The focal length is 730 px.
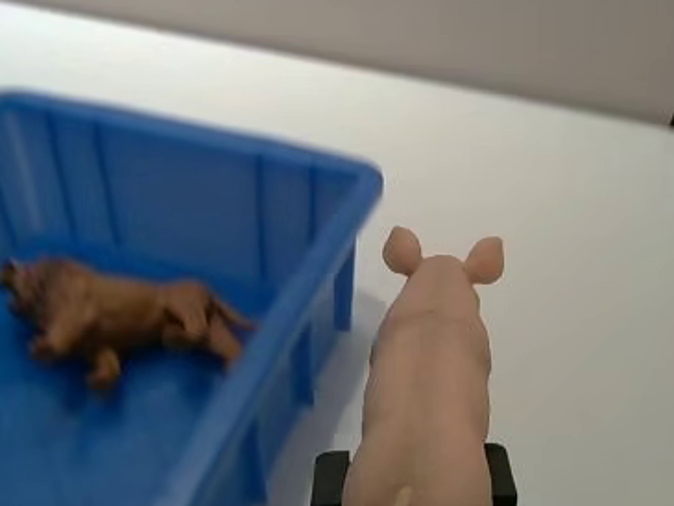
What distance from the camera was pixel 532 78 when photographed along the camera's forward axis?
521 millimetres

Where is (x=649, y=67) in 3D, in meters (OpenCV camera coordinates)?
(0.214, -0.127, 0.488)

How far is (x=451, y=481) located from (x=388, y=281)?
0.699ft

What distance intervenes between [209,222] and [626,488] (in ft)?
0.68

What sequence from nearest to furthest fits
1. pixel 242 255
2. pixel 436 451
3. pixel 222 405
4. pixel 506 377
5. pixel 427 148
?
pixel 436 451
pixel 222 405
pixel 506 377
pixel 242 255
pixel 427 148

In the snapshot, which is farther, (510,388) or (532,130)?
(532,130)

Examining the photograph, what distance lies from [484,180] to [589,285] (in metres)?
0.10

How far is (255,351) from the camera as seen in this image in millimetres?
212

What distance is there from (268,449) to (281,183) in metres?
0.11

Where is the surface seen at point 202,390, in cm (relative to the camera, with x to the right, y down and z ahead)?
(-5.3, 5.5, 29.2)

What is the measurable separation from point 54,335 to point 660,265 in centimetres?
29.4

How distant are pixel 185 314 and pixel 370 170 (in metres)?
0.09

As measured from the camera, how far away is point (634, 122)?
505 mm

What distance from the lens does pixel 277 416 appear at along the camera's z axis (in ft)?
0.84

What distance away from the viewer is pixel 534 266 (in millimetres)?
370

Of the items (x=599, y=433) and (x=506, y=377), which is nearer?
(x=599, y=433)

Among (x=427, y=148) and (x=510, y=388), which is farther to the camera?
(x=427, y=148)

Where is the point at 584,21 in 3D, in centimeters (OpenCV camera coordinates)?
(16.8, -15.7, 48.8)

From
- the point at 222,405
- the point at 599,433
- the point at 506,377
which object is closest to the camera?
the point at 222,405

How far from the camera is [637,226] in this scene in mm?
402

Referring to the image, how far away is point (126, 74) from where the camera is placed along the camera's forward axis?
525 mm

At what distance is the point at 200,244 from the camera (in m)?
0.34

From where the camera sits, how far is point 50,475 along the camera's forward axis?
26.1 centimetres
